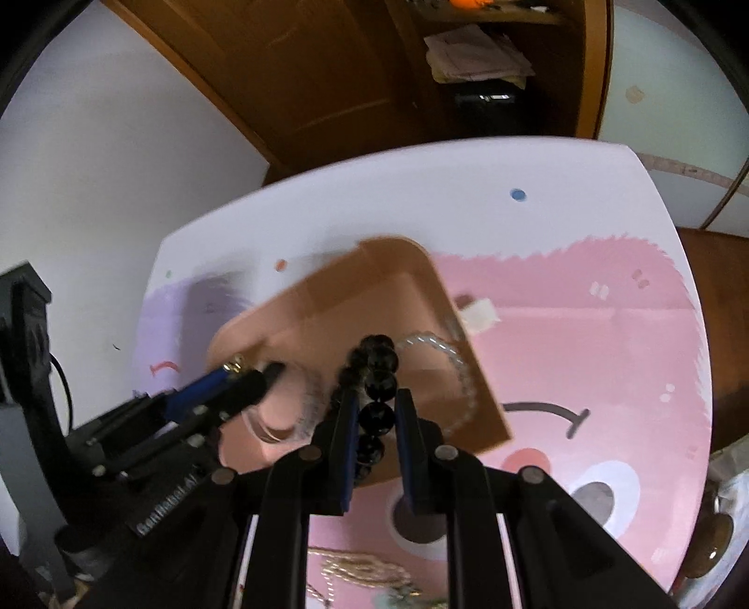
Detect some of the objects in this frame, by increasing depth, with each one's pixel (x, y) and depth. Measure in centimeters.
small white object: [480, 315]; 14.8 cm
brown tray: [391, 286]; 20.1 cm

